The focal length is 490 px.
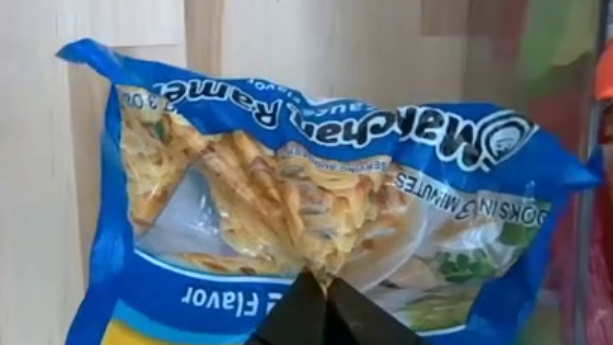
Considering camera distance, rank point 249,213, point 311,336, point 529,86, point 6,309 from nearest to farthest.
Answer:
1. point 311,336
2. point 249,213
3. point 6,309
4. point 529,86

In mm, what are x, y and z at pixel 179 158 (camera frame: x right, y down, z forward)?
(-32, -3, 122)

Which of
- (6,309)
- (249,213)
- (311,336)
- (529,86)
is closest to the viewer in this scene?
(311,336)

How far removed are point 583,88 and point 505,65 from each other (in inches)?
1.25

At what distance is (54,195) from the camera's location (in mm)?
174

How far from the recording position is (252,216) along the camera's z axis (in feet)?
0.384

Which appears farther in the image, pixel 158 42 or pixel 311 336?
pixel 158 42

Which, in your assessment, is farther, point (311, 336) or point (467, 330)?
point (467, 330)

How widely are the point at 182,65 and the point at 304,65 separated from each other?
0.045 meters

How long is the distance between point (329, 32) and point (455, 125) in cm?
7.9

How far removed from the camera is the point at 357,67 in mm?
186

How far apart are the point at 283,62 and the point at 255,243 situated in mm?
88

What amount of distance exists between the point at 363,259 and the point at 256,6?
11.0 cm

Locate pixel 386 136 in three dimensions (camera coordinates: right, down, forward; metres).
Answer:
(0.019, -0.009, 0.123)

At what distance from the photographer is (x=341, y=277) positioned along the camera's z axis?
112 mm

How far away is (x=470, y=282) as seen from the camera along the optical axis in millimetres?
123

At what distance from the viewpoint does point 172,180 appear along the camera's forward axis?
12.2 centimetres

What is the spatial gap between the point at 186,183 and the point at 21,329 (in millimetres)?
108

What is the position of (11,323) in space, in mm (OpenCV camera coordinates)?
(-111, 56, 172)

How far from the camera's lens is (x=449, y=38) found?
190 mm

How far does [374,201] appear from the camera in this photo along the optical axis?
117mm

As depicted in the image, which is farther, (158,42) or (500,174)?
(158,42)

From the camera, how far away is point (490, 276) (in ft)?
0.408
